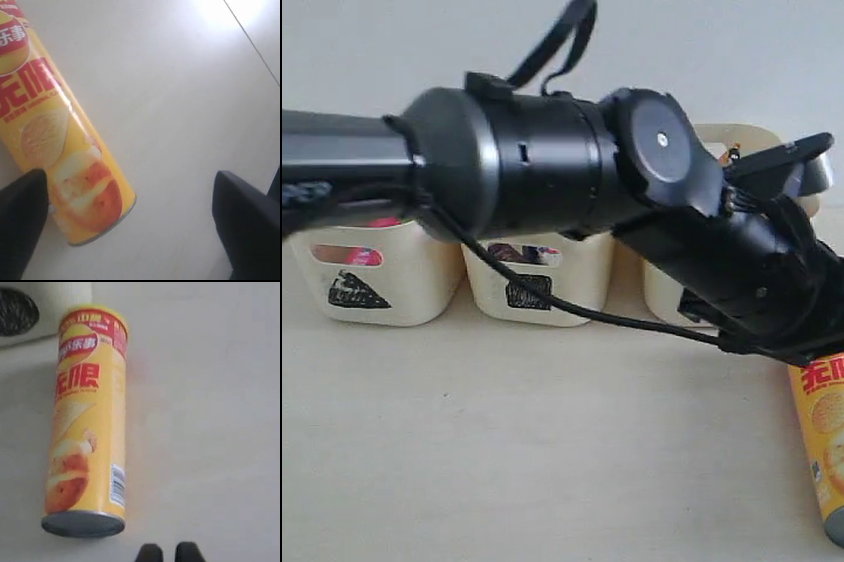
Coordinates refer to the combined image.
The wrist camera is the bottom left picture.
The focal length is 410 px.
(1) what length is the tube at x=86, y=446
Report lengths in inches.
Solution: It measures roughly 8.6 inches.
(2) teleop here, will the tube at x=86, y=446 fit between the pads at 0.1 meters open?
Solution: Yes
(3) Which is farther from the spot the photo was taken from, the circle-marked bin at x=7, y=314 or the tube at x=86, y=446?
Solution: My answer is the circle-marked bin.
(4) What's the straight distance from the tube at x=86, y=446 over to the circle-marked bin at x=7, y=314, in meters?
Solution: I'd say 0.202 meters.
